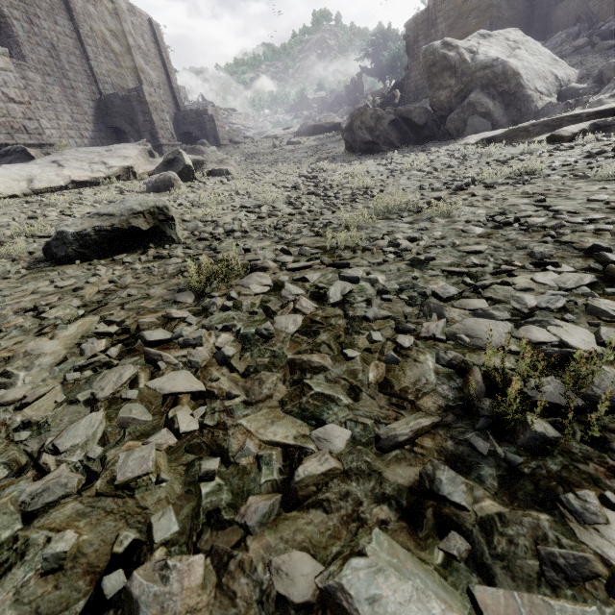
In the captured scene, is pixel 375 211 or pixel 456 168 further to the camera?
pixel 456 168

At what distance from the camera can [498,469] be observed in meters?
0.76

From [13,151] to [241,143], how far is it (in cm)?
2237

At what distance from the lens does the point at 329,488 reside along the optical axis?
0.77 metres

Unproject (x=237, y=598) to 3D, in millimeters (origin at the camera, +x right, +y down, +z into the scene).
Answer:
(-137, 571, 604)

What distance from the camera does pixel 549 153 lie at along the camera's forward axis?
5.70 metres

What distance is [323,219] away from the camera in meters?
3.44

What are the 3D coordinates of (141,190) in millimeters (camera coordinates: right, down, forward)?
(-3997, -2815, 7414)

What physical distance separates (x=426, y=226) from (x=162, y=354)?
7.42 feet

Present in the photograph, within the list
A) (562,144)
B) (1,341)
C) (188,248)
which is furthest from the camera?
(562,144)

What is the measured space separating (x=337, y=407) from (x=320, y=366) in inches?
8.9

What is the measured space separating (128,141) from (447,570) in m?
26.3

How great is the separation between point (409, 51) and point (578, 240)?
38.2m

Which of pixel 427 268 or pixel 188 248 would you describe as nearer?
pixel 427 268

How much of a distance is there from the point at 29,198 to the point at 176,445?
8.33 m

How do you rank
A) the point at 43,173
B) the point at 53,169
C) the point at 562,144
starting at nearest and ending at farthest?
the point at 562,144 → the point at 43,173 → the point at 53,169

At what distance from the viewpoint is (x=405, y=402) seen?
0.99 m

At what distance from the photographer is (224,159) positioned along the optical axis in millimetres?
10703

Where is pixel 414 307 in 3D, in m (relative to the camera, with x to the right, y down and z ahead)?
(0.53, 0.00, 1.52)

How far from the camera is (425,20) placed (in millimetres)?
27469

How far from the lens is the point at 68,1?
1694 cm

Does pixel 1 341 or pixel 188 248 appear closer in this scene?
pixel 1 341

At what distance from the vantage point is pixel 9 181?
6852 mm
